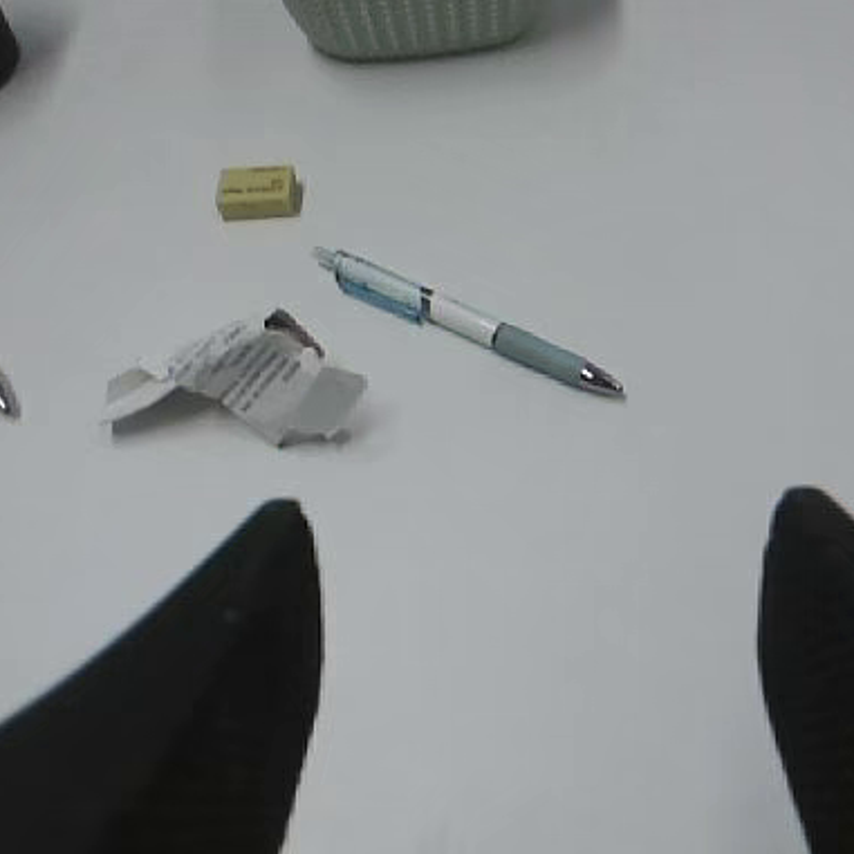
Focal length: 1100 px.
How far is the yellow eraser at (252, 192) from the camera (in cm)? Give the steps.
Physical size ≈ 3.4 cm
Edges: (218, 195), (296, 190)
Apparent size = sqrt((296 - 218)^2 + (195 - 190)^2) = 78 px
Depth = focal length * physical size / apparent size = 1100 * 3.4 / 78 = 47.9 cm
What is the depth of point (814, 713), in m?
0.103
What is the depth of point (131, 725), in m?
0.077
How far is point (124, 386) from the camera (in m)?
0.425
